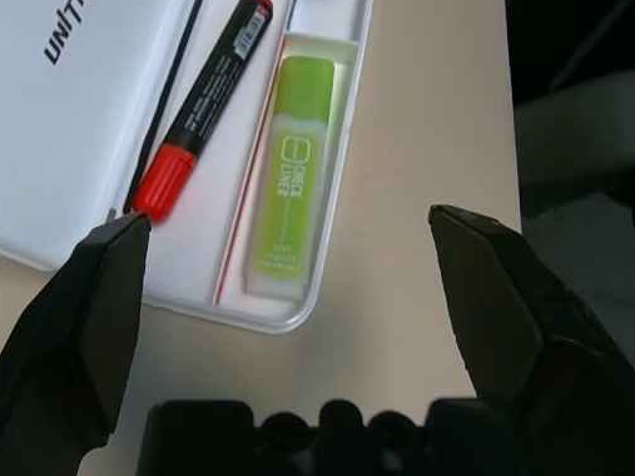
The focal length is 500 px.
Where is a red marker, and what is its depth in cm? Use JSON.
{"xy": [170, 169], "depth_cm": 20.9}
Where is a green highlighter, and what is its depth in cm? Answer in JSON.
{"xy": [291, 193], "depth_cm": 20.6}
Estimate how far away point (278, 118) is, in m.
0.221
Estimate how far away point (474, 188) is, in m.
0.222
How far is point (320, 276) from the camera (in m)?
0.204
